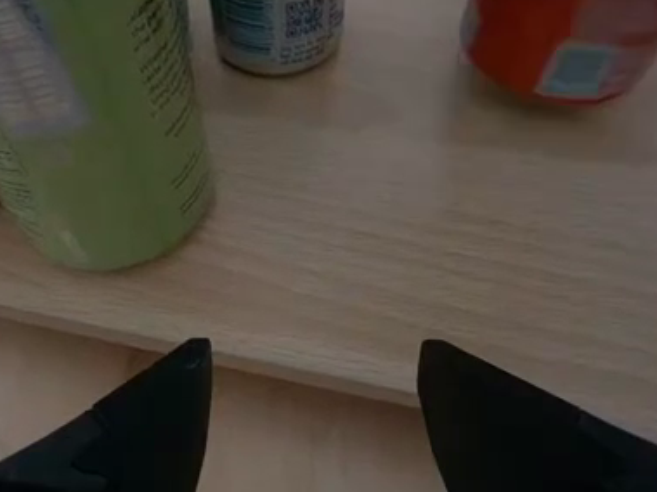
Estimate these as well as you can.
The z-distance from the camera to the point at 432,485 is 17.5 cm.
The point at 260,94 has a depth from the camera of 22.3 cm.
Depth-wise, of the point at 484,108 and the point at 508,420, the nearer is the point at 508,420.
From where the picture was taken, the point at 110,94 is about 12.5 cm away.
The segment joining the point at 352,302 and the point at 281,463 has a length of 5.8 cm.
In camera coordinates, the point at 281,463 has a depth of 17.8 cm.
